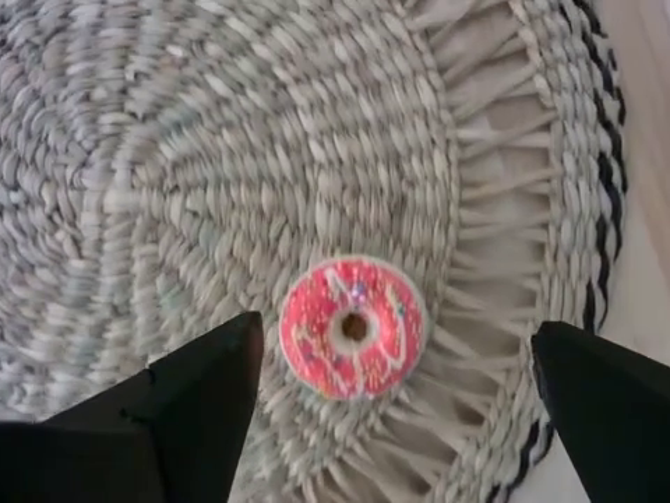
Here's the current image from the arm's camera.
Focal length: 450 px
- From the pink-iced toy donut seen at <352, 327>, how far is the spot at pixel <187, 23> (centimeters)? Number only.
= 12.2
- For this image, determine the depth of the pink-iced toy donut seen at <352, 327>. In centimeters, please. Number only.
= 14.7
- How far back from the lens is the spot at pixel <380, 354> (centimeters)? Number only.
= 14.4
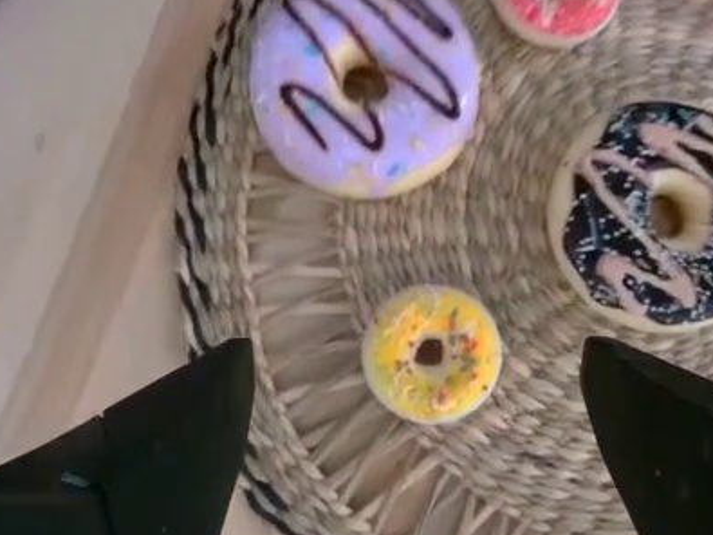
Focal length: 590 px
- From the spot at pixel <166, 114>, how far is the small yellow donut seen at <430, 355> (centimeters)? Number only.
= 13.8
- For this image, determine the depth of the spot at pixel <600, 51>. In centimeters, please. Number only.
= 23.0
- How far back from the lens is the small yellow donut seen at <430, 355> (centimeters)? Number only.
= 20.7
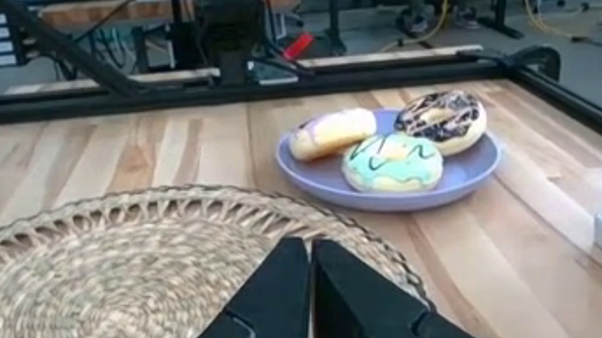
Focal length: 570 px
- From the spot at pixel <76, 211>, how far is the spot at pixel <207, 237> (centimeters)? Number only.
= 12.9
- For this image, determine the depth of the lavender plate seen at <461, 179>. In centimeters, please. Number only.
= 48.8
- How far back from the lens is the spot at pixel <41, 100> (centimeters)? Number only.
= 74.5
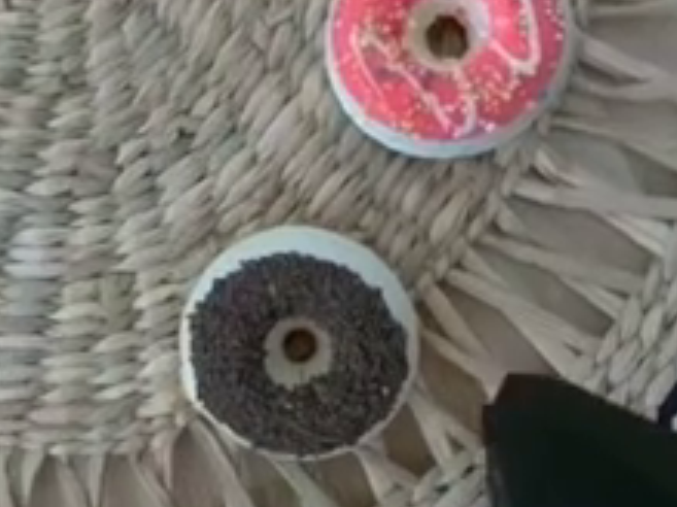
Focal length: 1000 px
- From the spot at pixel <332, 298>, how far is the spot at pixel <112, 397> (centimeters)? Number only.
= 6.3
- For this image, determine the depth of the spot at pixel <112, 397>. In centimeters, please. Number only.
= 23.3
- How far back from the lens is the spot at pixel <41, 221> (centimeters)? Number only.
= 23.2
